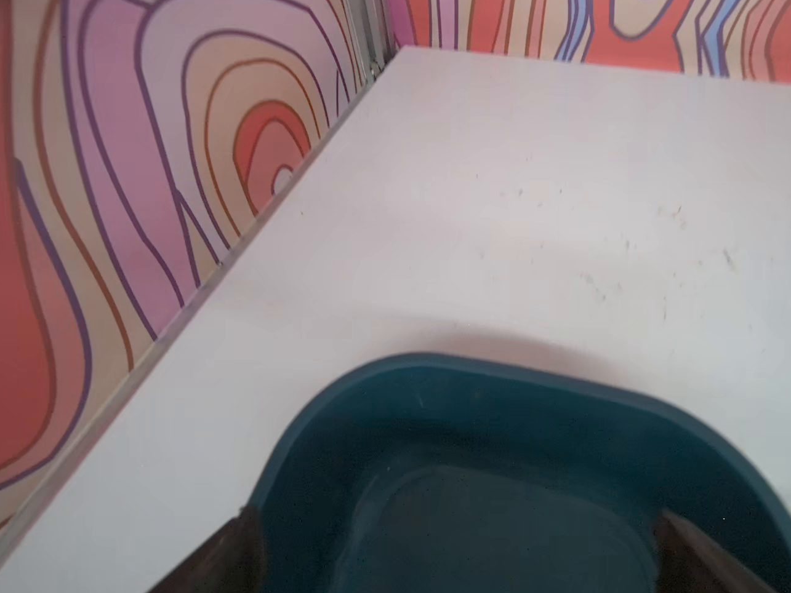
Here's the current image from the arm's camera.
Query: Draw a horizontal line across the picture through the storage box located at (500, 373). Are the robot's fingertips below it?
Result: Yes.
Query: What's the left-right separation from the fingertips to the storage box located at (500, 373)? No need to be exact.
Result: Right by 0.02 m.
